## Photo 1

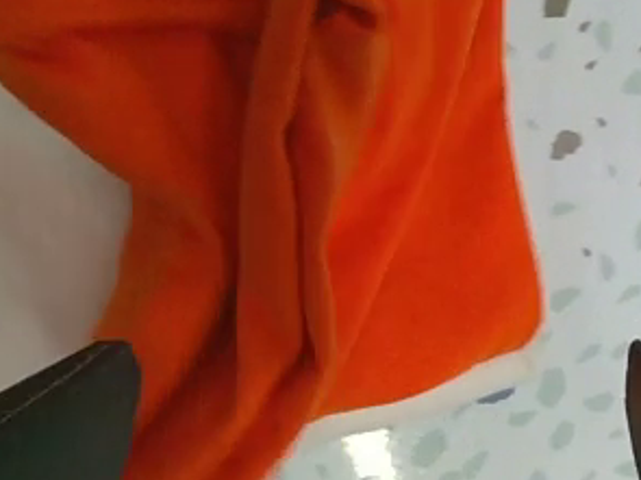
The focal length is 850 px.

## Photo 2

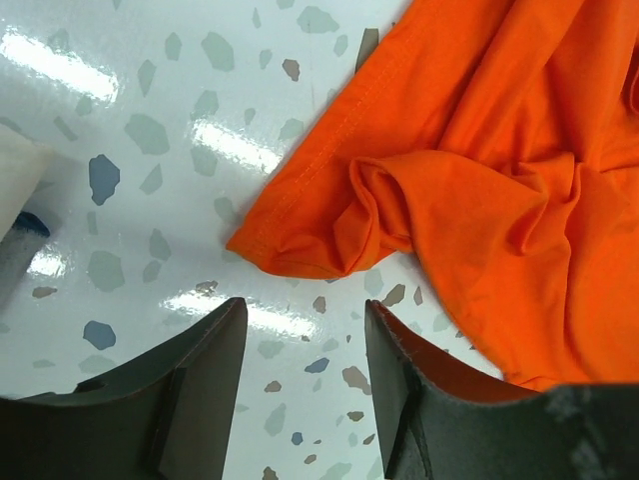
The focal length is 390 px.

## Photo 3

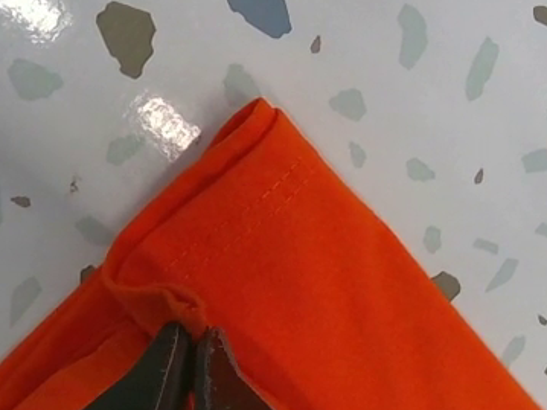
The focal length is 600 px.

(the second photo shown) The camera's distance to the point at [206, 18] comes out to seventeen centimetres.
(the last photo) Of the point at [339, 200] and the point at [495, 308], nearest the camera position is the point at [339, 200].
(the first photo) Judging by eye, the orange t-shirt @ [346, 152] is twenty-four centimetres from the camera.
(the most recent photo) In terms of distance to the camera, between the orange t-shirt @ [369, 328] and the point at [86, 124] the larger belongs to the orange t-shirt @ [369, 328].
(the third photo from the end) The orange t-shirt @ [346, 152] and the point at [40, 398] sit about fourteen centimetres from each other.
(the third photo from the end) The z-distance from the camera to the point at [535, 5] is thirty-five centimetres.
